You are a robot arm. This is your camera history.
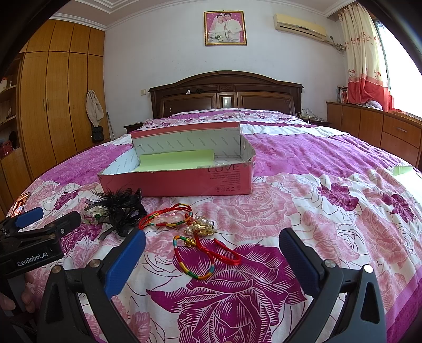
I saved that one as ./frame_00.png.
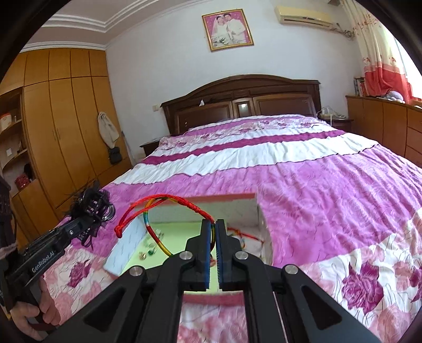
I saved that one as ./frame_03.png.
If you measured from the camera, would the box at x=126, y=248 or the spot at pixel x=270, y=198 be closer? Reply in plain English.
In the depth comparison of the box at x=126, y=248 and the spot at pixel x=270, y=198, the closer one is the box at x=126, y=248.
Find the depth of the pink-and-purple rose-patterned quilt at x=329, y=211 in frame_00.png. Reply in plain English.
The distance from the camera to the pink-and-purple rose-patterned quilt at x=329, y=211 in frame_00.png is 17.3 centimetres.
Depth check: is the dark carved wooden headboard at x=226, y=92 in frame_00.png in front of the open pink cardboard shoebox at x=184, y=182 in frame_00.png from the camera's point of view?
no
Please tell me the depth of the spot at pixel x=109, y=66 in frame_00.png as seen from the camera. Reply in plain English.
The spot at pixel x=109, y=66 in frame_00.png has a depth from the camera of 166.5 centimetres.
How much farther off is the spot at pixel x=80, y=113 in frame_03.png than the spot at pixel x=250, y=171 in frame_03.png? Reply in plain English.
The distance from the camera to the spot at pixel x=80, y=113 in frame_03.png minus the distance to the spot at pixel x=250, y=171 in frame_03.png comes out to 90.9 centimetres.
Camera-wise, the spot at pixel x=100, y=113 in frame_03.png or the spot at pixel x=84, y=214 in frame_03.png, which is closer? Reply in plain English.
For the spot at pixel x=100, y=113 in frame_03.png versus the spot at pixel x=84, y=214 in frame_03.png, closer to the camera is the spot at pixel x=84, y=214 in frame_03.png.
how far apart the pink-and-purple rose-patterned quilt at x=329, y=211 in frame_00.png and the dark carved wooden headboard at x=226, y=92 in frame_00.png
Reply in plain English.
The real-world distance between the pink-and-purple rose-patterned quilt at x=329, y=211 in frame_00.png and the dark carved wooden headboard at x=226, y=92 in frame_00.png is approximately 200.1 centimetres.
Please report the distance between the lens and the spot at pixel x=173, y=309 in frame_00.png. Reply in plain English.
The spot at pixel x=173, y=309 in frame_00.png sits 9.2 centimetres from the camera.
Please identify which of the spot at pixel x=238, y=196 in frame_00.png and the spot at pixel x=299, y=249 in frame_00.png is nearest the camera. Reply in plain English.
Looking at the spot at pixel x=238, y=196 in frame_00.png and the spot at pixel x=299, y=249 in frame_00.png, the camera sits closer to the spot at pixel x=299, y=249 in frame_00.png.
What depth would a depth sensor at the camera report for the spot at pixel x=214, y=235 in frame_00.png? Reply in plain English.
The camera sees the spot at pixel x=214, y=235 in frame_00.png at a depth of 16.8 centimetres.
